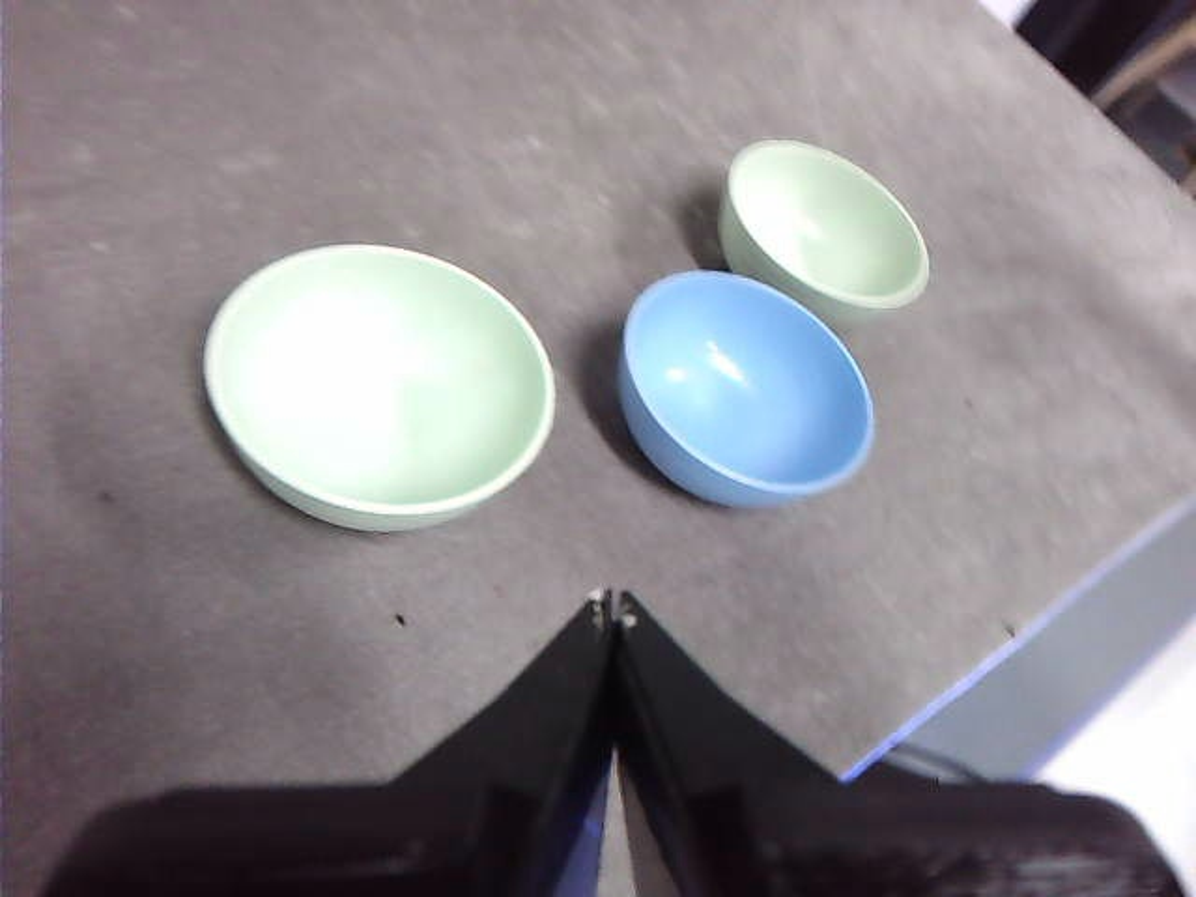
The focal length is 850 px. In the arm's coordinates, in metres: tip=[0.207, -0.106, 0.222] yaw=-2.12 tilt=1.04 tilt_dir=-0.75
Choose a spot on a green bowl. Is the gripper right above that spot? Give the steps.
Green bowl: at (380, 387)
Where the gripper would land: (422, 888)
Offset right in the image ≈ -0.049 m
Offset up in the image ≈ 0.207 m
Image right, in the arm's axes = (cos(yaw), sin(yaw)) = (cos(-2.12), sin(-2.12)) = (-0.522, -0.853)
Image up, in the arm's axes = (-sin(yaw), cos(yaw)) = (0.853, -0.522)
Move = offset right × image right + offset up × image up = -0.049 × (-0.522, -0.853) + 0.207 × (0.853, -0.522) = (0.202, -0.066) m
New position = tip + move = (0.207, -0.106) + (0.202, -0.066) = (0.409, -0.172) m
Length of the move = √(0.202² + (-0.066)²) = 0.213 m
Lined up (within 0.02 m)? 0.213 ≥ 0.02, so no
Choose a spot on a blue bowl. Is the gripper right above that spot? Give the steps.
Blue bowl: at (744, 400)
Where the gripper would land: (422, 888)
Offset right in the image ≈ 0.146 m
Offset up in the image ≈ 0.251 m
Image right, in the arm's axes = (cos(yaw), sin(yaw)) = (cos(-2.12), sin(-2.12)) = (-0.522, -0.853)
Image up, in the arm's axes = (-sin(yaw), cos(yaw)) = (0.853, -0.522)
Move = offset right × image right + offset up × image up = 0.146 × (-0.522, -0.853) + 0.251 × (0.853, -0.522) = (0.138, -0.256) m
New position = tip + move = (0.207, -0.106) + (0.138, -0.256) = (0.345, -0.362) m
Length of the move = √(0.138² + (-0.256)²) = 0.291 m
Lined up (within 0.02 m)? 0.291 ≥ 0.02, so no
